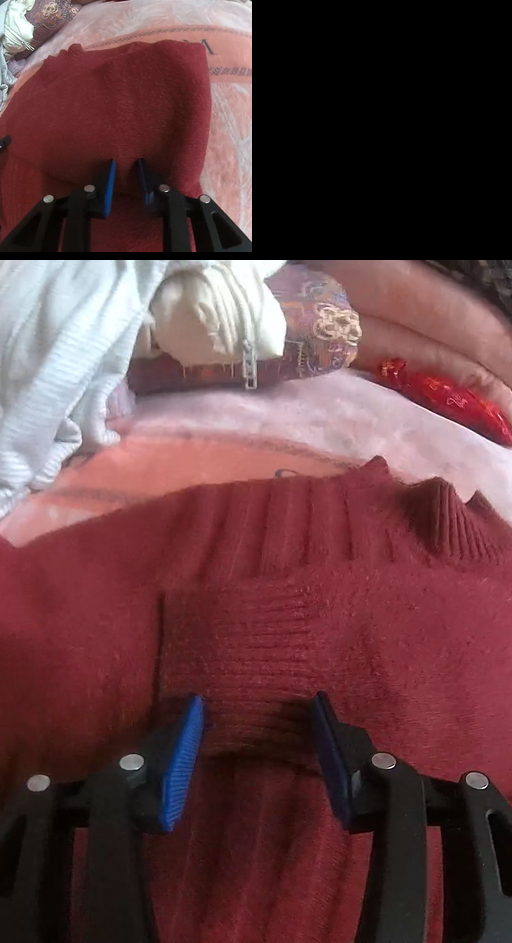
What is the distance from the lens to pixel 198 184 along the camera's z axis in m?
0.095

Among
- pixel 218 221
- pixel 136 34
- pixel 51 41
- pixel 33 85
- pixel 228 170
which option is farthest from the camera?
pixel 51 41

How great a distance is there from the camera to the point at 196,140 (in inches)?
3.72

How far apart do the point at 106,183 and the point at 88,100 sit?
0.109 meters

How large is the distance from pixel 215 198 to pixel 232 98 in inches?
4.12

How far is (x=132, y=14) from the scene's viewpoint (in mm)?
251

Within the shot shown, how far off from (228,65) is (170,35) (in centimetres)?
10.5

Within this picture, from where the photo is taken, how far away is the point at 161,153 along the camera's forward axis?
0.108 metres

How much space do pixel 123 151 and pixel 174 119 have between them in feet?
0.179

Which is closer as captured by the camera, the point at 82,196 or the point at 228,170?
the point at 82,196

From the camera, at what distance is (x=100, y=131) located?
139mm

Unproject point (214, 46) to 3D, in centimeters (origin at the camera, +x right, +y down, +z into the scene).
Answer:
(13.2, -12.1, 14.3)

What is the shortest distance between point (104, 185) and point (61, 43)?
1.341ft

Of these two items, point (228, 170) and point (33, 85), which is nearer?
point (228, 170)

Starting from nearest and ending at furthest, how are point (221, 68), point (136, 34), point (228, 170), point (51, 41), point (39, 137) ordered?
point (228, 170), point (221, 68), point (39, 137), point (136, 34), point (51, 41)

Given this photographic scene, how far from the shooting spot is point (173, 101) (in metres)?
0.112

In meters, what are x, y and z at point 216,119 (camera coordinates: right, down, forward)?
(0.090, -0.007, 0.112)

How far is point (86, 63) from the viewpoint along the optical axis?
0.186 m

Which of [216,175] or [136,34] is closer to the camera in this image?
[216,175]

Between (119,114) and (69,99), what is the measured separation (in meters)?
0.087

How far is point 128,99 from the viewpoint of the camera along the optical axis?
13.6 cm

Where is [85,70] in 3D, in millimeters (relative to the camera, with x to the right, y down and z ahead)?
(-59, -82, 180)

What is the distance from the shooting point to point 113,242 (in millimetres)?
95
